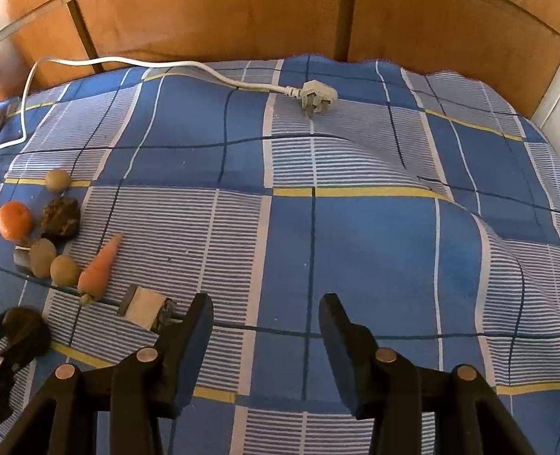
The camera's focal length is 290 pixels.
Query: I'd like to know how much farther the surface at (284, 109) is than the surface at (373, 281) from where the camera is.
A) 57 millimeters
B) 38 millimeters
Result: A
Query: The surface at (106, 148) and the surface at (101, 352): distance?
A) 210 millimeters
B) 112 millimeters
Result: A
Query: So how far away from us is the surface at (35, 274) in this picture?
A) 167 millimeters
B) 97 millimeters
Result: A
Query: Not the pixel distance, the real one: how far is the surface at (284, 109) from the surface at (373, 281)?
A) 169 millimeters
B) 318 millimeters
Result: A
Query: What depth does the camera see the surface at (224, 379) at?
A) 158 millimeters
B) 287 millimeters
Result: A
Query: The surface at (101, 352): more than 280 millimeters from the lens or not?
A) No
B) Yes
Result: A
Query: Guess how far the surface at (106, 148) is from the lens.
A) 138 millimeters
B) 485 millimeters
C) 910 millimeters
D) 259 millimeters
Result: D
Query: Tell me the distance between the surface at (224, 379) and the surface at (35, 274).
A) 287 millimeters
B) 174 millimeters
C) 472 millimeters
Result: B
